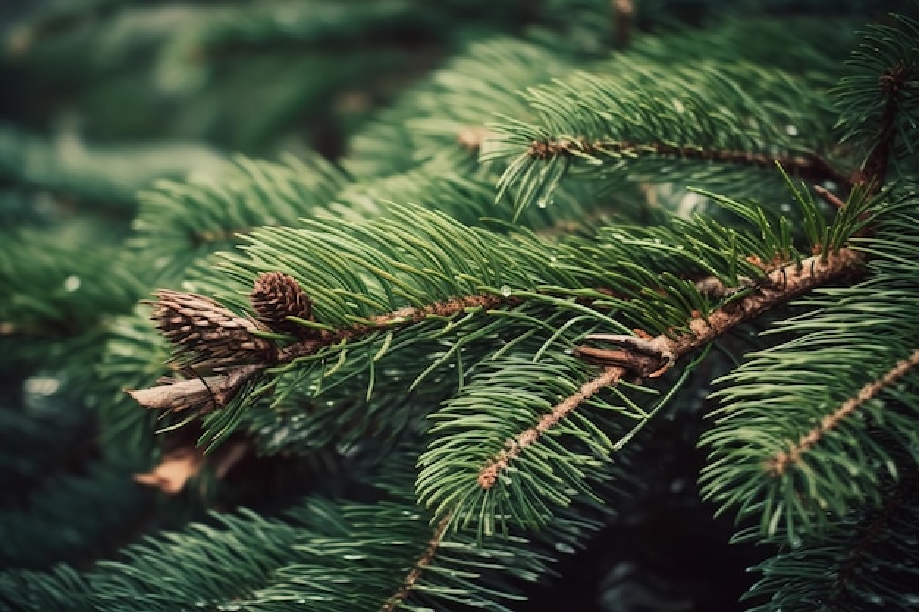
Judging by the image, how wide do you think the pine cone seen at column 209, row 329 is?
1.7 centimetres

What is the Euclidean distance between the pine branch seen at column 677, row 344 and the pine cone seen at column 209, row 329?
13.6 centimetres

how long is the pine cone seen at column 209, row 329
3.5 centimetres

